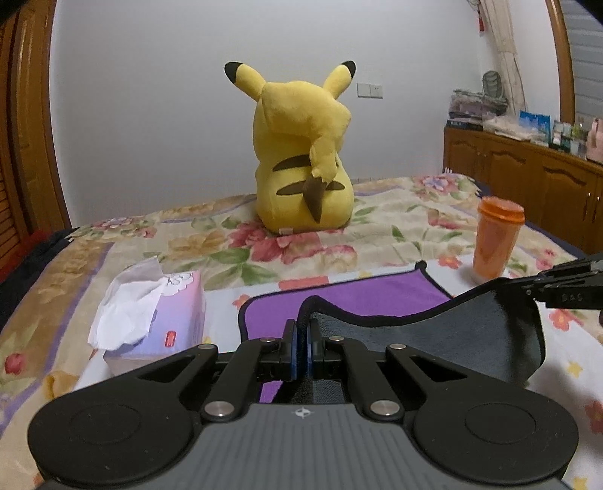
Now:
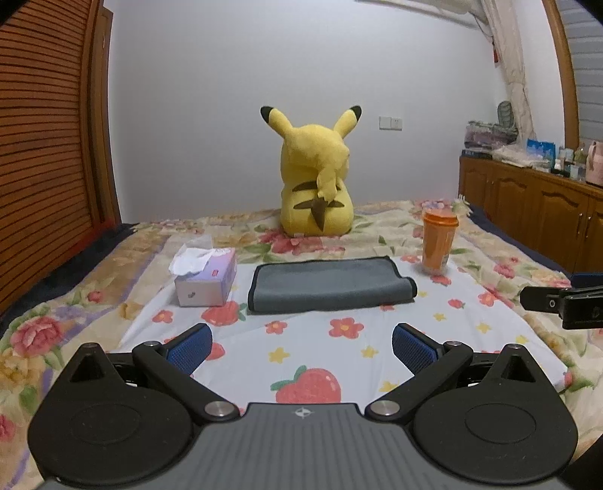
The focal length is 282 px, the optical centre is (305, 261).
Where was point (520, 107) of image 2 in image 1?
[511, 78]
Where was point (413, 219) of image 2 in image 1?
[420, 200]
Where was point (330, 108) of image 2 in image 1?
[302, 74]
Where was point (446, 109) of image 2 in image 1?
[430, 77]
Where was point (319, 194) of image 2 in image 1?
[314, 173]
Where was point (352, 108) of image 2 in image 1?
[345, 64]
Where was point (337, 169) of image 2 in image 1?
[337, 137]
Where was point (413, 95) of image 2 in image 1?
[394, 61]
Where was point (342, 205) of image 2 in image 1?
[342, 187]
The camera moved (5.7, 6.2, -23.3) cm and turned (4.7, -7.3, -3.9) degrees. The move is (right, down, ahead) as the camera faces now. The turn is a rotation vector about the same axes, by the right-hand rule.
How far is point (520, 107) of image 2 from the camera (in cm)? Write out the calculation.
In image 1: (511, 78)
Lens distortion: too large to triangulate
Depth by eye ≈ 124.0 cm
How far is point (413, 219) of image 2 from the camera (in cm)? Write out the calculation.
In image 1: (420, 200)
Lens distortion: too large to triangulate
Depth by eye ≈ 99.8 cm
